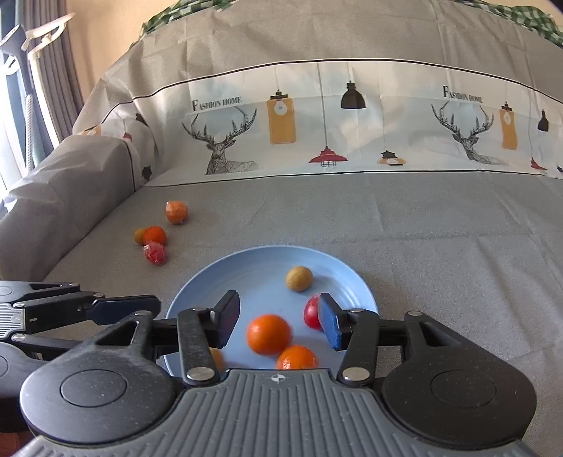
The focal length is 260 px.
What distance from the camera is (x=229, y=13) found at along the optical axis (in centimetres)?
47.5

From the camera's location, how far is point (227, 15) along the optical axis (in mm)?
477

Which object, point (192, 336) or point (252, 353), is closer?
point (192, 336)

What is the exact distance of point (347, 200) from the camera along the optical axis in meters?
0.414

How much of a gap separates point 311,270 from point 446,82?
574mm

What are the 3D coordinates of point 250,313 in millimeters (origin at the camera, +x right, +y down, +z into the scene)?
(-29, 78, 262)

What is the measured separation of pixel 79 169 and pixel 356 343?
528 mm

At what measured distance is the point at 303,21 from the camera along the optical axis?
0.463 metres

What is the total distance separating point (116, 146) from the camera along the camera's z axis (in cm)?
45.6

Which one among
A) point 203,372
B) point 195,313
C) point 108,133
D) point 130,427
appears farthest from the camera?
point 108,133

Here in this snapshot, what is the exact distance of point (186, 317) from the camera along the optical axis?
0.094 metres

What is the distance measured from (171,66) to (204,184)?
0.347m

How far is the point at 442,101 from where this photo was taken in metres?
0.481

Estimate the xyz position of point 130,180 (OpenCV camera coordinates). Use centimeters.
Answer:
(-33.6, -12.8, 52.4)

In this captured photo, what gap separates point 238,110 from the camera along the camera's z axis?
58.1 centimetres

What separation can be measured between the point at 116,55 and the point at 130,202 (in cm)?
65.7

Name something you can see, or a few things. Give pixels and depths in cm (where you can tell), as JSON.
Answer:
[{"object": "blurry orange", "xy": [269, 334], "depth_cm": 21.1}, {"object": "red fruit", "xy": [311, 313]}]

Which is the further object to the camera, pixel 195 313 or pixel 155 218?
pixel 155 218
